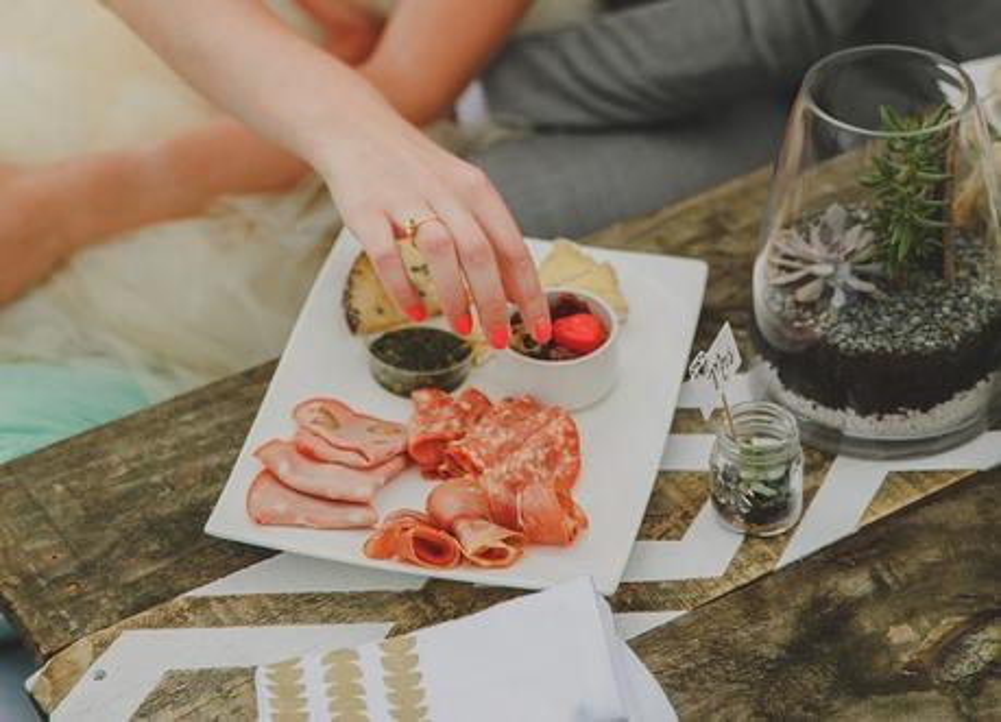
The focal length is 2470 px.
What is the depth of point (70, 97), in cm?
165.9
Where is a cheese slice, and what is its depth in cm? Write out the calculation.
Location: (376, 297)
Endpoints: (345, 315), (428, 271)
Size in pixels = √((428 - 345)² + (315 - 271)²) = 94 px
Real size ≈ 5.4 cm
Depth = focal length · real size / size in pixels = 2470 · 5.4 / 94 = 141.9 cm
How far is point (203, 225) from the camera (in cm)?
164.4
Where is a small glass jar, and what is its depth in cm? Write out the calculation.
Location: (757, 470)
Endpoints: (755, 535), (760, 402)
Size in pixels = √((760 - 755)² + (535 - 402)²) = 133 px
Real size ≈ 6.8 cm
Depth = focal length · real size / size in pixels = 2470 · 6.8 / 133 = 126.3 cm
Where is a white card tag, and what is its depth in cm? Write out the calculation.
Location: (716, 369)
Endpoints: (703, 417), (729, 323)
Size in pixels = √((729 - 703)² + (417 - 323)²) = 98 px
Real size ≈ 5.0 cm
Depth = focal length · real size / size in pixels = 2470 · 5.0 / 98 = 126.0 cm
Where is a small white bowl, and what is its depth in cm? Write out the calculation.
Location: (563, 371)
Endpoints: (504, 391), (618, 339)
Size in pixels = √((618 - 504)² + (391 - 339)²) = 125 px
Real size ≈ 6.8 cm
Depth = focal length · real size / size in pixels = 2470 · 6.8 / 125 = 134.4 cm
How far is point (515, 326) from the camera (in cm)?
137.2
